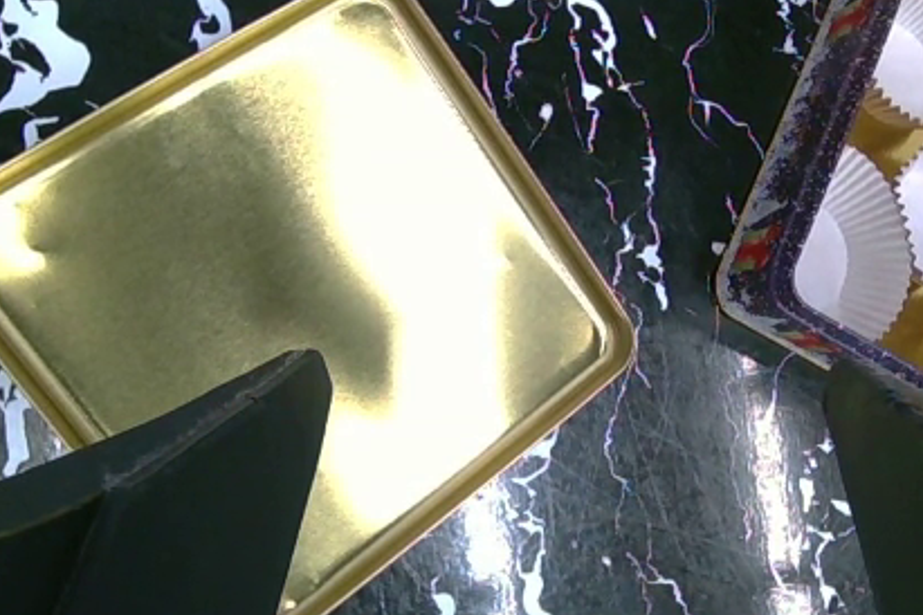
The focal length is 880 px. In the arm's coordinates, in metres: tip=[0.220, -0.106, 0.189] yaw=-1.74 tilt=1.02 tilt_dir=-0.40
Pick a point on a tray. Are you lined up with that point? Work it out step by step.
Tray: pixel (313, 185)
Spot straight below the gripper: (412, 369)
Offset right in the image ≈ -0.037 m
Offset up in the image ≈ 0.064 m
Image right, in the arm's axes = (cos(yaw), sin(yaw)) = (cos(-1.74), sin(-1.74)) = (-0.168, -0.986)
Image up, in the arm's axes = (-sin(yaw), cos(yaw)) = (0.986, -0.168)
Move = offset right × image right + offset up × image up = -0.037 × (-0.168, -0.986) + 0.064 × (0.986, -0.168) = (0.069, 0.026) m
New position = tip + move = (0.220, -0.106) + (0.069, 0.026) = (0.289, -0.080) m
Distance to move = √(0.069² + 0.026²) = 0.074 m
Lined up (within 0.02 m)? 0.074 ≥ 0.02, so no
